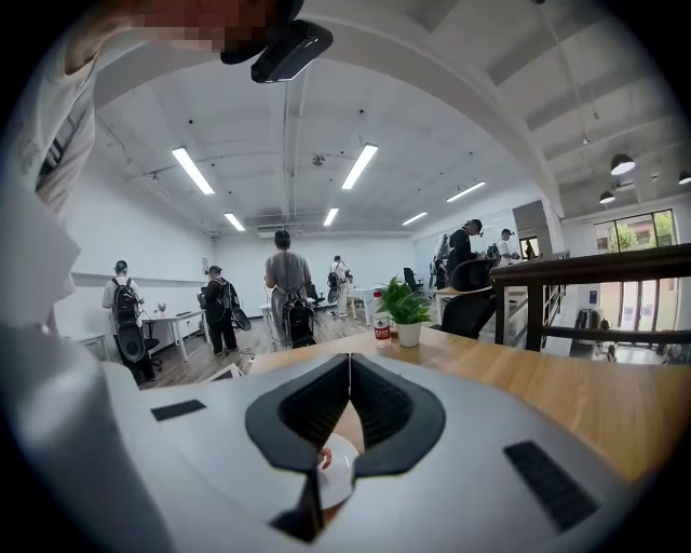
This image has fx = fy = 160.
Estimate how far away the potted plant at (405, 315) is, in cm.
61.7
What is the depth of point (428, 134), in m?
2.534
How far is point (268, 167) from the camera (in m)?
2.816
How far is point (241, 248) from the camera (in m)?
5.028
